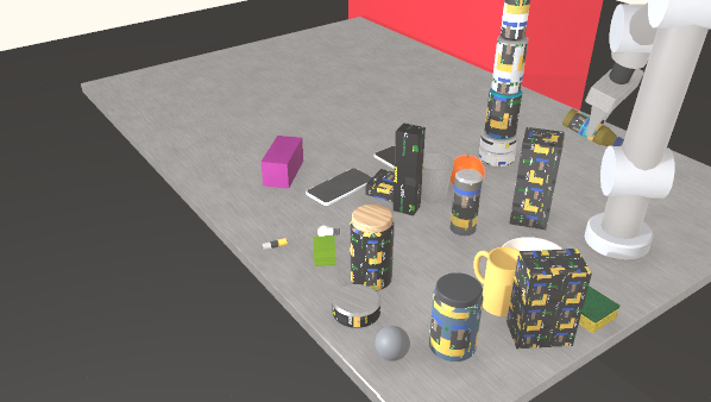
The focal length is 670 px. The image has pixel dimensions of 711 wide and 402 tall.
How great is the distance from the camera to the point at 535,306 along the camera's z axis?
41.39 inches

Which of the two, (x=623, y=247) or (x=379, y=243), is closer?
(x=379, y=243)

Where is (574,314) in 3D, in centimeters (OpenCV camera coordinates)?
(35.2, 18.2, 106.8)

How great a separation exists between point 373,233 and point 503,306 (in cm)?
25.8

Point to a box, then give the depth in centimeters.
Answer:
[547, 297], 104.4 centimeters

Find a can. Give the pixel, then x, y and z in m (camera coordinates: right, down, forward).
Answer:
(516, 4), at (0.335, -0.409, 1.416)

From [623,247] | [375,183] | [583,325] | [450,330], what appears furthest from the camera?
[375,183]

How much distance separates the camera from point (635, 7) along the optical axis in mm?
1342

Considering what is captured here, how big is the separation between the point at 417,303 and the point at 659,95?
0.537 metres

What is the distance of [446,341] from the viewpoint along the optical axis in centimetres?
105.1

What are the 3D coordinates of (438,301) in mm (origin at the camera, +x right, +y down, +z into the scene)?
(128, 156, 1030)

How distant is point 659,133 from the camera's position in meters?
1.169

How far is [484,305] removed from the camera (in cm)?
118.2

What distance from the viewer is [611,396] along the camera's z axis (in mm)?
2138

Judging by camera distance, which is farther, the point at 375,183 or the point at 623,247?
the point at 375,183

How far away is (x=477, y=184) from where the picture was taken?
1.302m

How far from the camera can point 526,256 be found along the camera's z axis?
3.472 feet

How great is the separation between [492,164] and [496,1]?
0.691 m

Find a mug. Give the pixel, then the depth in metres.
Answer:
(497, 278), 1.130 metres

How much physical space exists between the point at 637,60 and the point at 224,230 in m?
0.919

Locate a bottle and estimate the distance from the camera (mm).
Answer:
[599, 132], 1539 mm
